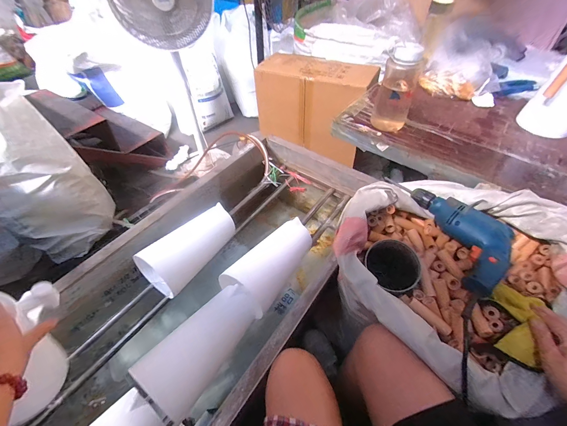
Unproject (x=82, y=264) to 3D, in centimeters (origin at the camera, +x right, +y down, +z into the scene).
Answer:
(-46.4, 12.0, 63.9)

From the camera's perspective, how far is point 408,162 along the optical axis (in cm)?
75.3

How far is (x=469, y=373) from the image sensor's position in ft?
1.426

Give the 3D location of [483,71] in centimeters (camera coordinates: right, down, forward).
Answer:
(67.8, -47.7, 93.6)

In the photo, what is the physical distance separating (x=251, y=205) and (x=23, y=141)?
0.755m

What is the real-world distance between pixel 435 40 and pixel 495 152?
1.711 ft

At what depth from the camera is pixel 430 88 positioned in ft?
3.083

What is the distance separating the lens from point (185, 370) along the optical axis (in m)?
0.516

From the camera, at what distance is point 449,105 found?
2.860ft

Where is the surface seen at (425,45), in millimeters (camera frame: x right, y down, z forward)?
(536, -628, 1039)

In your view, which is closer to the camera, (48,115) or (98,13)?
(48,115)

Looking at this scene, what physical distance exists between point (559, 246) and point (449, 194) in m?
0.224

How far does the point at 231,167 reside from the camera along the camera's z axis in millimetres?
884

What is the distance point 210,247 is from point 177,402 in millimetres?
332

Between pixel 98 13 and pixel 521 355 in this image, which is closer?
pixel 521 355

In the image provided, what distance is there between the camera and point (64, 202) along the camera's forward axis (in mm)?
959

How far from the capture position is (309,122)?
115.4cm

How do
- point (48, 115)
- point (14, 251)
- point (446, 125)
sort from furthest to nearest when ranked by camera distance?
point (48, 115) > point (14, 251) > point (446, 125)

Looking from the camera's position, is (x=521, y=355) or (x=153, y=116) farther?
(x=153, y=116)

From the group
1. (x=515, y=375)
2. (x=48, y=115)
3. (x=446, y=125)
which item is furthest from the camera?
(x=48, y=115)

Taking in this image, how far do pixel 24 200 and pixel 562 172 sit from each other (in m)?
1.562

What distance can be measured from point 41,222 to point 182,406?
845 millimetres

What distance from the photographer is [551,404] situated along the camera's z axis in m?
0.417
